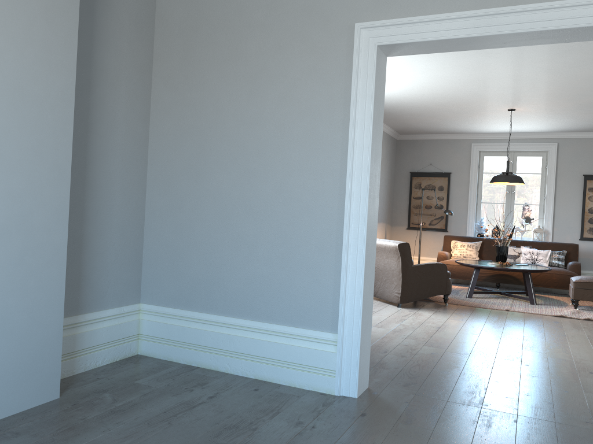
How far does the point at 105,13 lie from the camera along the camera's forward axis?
327 centimetres

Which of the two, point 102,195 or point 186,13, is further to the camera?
point 186,13

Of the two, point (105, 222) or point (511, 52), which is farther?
point (511, 52)

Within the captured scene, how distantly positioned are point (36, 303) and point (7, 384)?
0.40m

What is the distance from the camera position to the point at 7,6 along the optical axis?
2375 mm

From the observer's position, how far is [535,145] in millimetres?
9182

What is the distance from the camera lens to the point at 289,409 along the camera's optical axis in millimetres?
2783

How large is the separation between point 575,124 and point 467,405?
6.81 m

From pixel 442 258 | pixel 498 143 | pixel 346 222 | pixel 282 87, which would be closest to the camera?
pixel 346 222

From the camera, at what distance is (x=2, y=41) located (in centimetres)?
236

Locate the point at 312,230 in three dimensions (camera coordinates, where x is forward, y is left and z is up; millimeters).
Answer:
(3156, -98, -76)

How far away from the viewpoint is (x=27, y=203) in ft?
8.29

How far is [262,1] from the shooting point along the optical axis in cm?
332

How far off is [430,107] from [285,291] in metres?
5.26

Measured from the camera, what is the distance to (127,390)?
2.93 metres

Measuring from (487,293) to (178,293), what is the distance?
5.21m

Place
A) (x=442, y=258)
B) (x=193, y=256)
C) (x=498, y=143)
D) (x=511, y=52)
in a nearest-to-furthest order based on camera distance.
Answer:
(x=193, y=256) → (x=511, y=52) → (x=442, y=258) → (x=498, y=143)

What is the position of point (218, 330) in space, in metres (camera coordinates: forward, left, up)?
(3.39, 0.51, -0.74)

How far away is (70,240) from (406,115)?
6.26 m

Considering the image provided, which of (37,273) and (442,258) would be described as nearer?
(37,273)

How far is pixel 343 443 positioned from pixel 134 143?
2378 mm

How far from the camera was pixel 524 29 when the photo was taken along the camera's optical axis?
2664mm

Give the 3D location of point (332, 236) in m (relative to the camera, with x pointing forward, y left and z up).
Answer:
(3.10, -0.22, -0.11)
